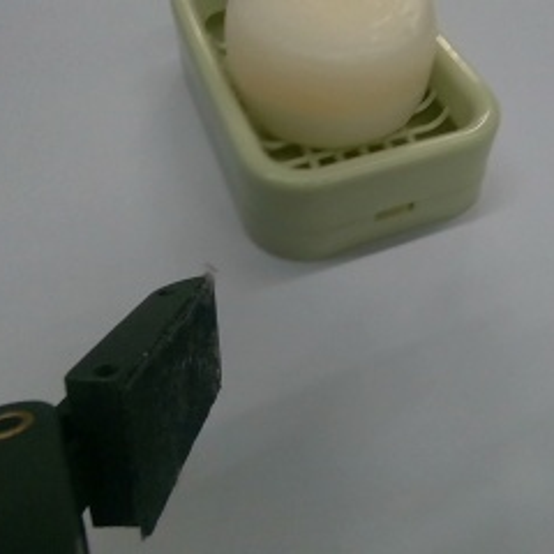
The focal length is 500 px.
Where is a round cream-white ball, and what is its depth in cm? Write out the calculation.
Location: (331, 58)
Edge pixels: (231, 73), (428, 73)
Size in the image = 428 - 231 = 197 px
Physical size ≈ 6.0 cm
Depth = focal length × physical size / size in the image = 500 × 6.0 / 197 = 15.2 cm
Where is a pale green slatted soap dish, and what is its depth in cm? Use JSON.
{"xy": [324, 201], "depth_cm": 14.2}
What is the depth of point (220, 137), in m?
0.158
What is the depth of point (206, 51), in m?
0.166
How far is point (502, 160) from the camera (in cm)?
19.1
